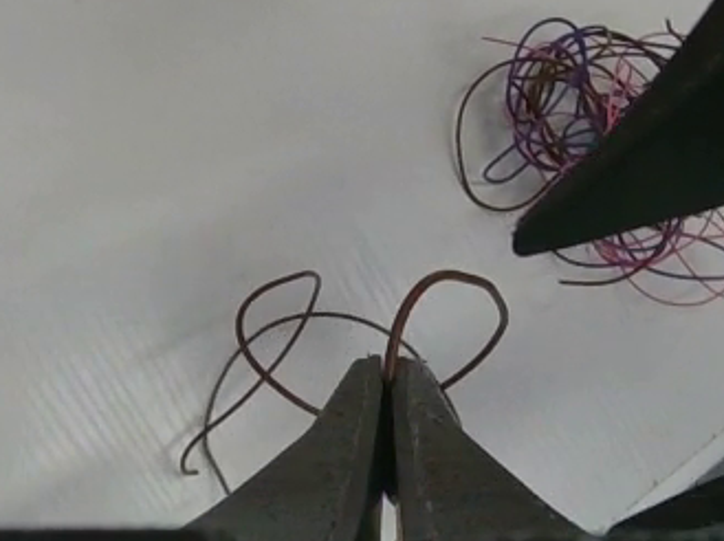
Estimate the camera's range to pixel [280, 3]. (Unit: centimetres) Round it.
39 centimetres from the camera.
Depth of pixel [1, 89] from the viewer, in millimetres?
Around 334 millimetres.
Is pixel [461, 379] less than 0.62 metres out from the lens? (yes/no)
yes
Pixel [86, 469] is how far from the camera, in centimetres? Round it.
Roughly 31 centimetres from the viewpoint.
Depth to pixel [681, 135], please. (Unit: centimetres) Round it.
Its depth is about 19 centimetres.
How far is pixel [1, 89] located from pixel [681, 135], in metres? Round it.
Close to 0.26 metres.
